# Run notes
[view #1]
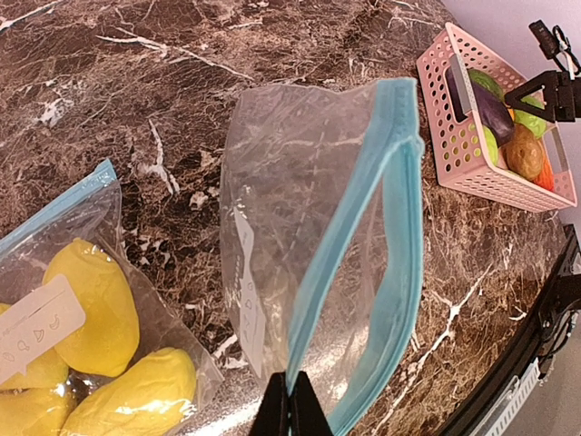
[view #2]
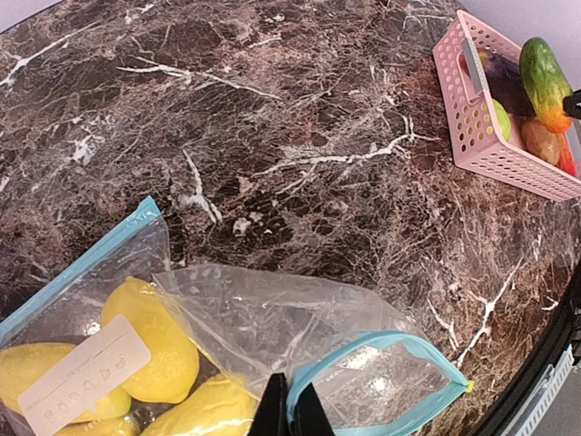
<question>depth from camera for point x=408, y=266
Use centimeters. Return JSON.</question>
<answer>{"answer_cm": 28.0}</answer>
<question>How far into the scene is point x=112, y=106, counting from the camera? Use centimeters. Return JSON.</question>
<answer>{"answer_cm": 24.9}</answer>
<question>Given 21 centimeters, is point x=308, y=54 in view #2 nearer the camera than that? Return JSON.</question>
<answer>{"answer": false}</answer>
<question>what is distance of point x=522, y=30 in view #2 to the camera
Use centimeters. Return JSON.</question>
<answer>{"answer_cm": 43.0}</answer>
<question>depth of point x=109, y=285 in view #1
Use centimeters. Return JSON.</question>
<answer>{"answer_cm": 16.0}</answer>
